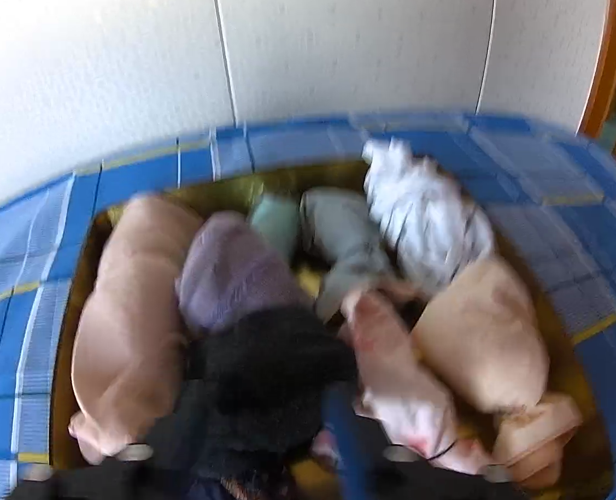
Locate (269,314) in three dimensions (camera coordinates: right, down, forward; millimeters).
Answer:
(-18, 30, 155)

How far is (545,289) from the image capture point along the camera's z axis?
24.2cm

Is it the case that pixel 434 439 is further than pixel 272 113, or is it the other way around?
pixel 272 113

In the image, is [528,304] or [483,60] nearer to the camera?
[528,304]

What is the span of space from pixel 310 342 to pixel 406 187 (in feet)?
0.415

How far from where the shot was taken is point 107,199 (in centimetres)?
31.3

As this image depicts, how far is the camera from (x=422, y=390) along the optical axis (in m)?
0.135

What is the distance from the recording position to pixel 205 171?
1.105 feet

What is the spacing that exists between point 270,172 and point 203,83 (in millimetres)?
211

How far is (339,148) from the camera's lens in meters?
0.367

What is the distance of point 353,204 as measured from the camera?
9.26 inches

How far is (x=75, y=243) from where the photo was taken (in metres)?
0.273

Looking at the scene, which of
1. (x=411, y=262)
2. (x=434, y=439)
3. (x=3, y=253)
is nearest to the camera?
(x=434, y=439)

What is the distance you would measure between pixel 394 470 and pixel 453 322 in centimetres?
10.7

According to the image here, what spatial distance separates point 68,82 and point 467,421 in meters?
0.510

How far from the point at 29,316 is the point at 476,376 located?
1.088ft

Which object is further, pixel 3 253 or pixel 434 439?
pixel 3 253

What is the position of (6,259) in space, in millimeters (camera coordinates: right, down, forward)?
(-325, -4, 260)

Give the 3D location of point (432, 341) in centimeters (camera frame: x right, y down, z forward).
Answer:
(6.4, 4.4, 16.0)

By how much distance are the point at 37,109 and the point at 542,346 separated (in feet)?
1.778

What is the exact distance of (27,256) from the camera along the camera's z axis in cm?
26.2

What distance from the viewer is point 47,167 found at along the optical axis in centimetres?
35.8

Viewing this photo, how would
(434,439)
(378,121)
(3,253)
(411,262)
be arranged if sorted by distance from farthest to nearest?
(378,121) > (3,253) > (411,262) > (434,439)
